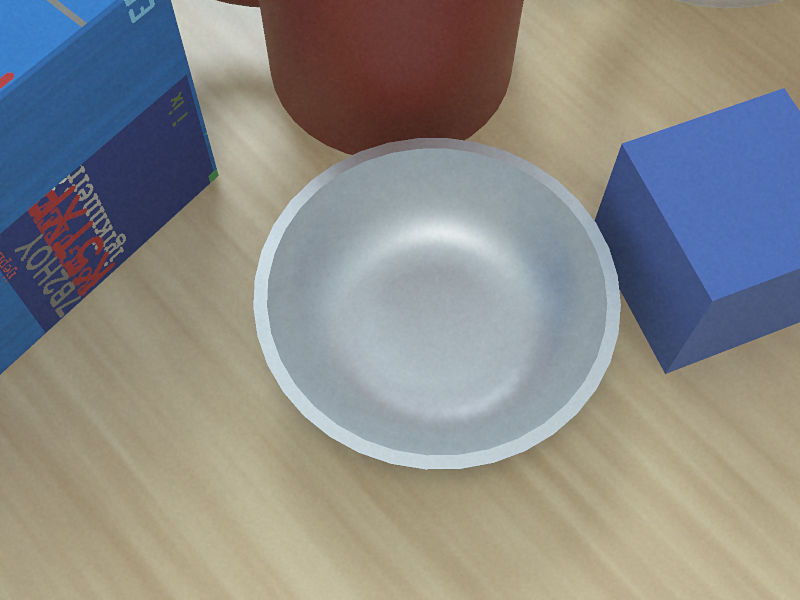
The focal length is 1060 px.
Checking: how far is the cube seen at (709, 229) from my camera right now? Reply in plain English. The cube seen at (709, 229) lies at roughly 22.3 centimetres from the camera.
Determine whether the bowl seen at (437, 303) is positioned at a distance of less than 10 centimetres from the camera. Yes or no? No.
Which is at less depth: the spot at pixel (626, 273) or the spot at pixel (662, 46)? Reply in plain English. Between the spot at pixel (626, 273) and the spot at pixel (662, 46), the one more in the foreground is the spot at pixel (626, 273).
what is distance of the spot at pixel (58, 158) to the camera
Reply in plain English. The depth of the spot at pixel (58, 158) is 21.7 centimetres.
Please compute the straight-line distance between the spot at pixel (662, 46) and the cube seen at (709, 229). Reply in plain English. The actual distance between the spot at pixel (662, 46) and the cube seen at (709, 229) is close to 9.1 centimetres.
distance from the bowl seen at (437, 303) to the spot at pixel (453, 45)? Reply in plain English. The segment joining the bowl seen at (437, 303) and the spot at pixel (453, 45) has a length of 6.1 centimetres.
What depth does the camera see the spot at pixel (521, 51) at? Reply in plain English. The spot at pixel (521, 51) is at a depth of 29.4 centimetres.
